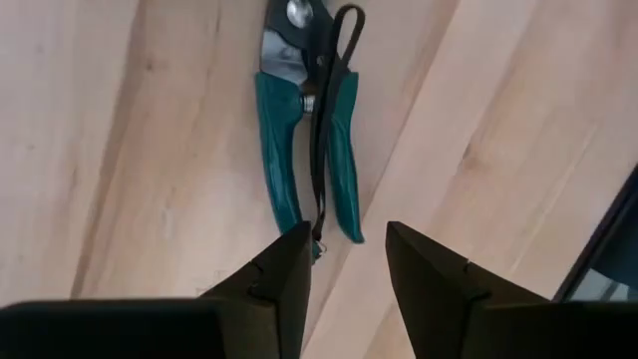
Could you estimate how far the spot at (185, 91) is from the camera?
14.7 centimeters or so.

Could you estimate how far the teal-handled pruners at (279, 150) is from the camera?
14.8 centimeters or so.

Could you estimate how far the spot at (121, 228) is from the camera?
16.0 centimeters or so.

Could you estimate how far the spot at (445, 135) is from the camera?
19.0 centimeters or so.

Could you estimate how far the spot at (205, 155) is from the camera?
15.9 centimeters or so.

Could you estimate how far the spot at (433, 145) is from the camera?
19.0 centimeters or so.

